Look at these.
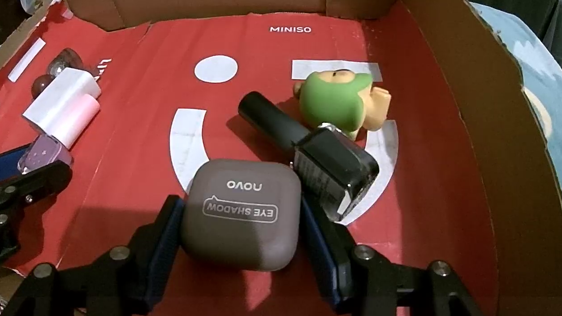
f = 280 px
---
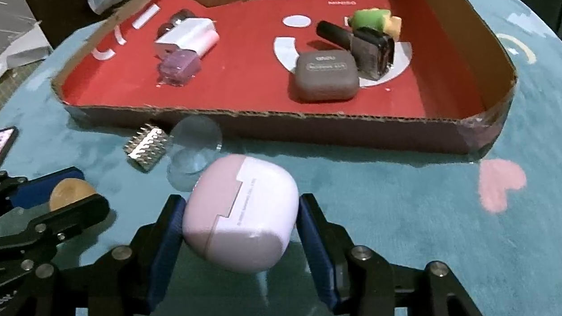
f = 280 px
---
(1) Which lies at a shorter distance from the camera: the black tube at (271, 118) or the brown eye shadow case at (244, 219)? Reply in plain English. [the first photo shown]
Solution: The brown eye shadow case is closer to the camera.
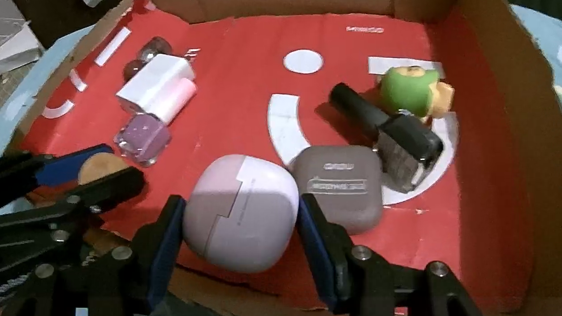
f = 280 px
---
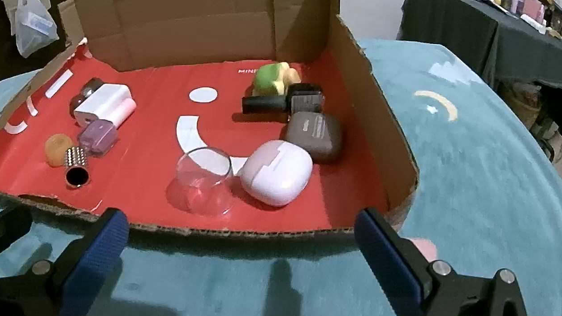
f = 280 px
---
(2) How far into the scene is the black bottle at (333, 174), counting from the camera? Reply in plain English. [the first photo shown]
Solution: 10.0 cm.
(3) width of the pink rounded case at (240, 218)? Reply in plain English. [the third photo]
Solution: Best guess: 4.5 cm.
